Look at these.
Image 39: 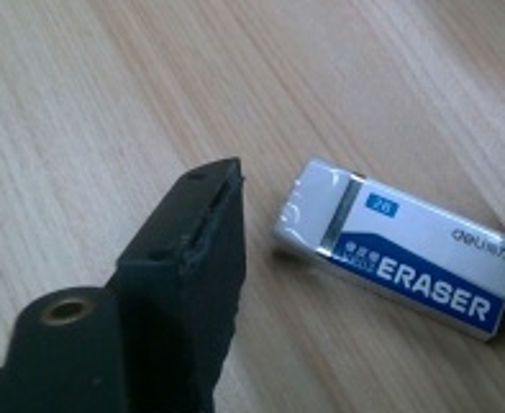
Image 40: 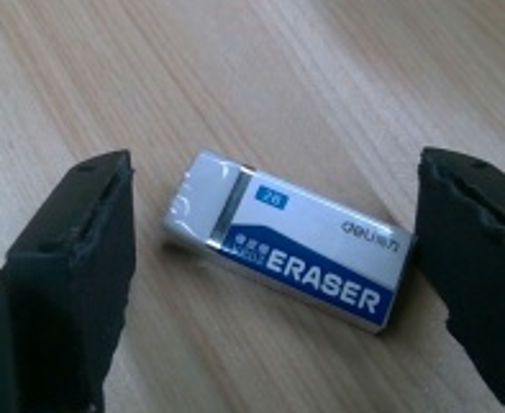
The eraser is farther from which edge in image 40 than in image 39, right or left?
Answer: right
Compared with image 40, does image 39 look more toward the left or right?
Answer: left
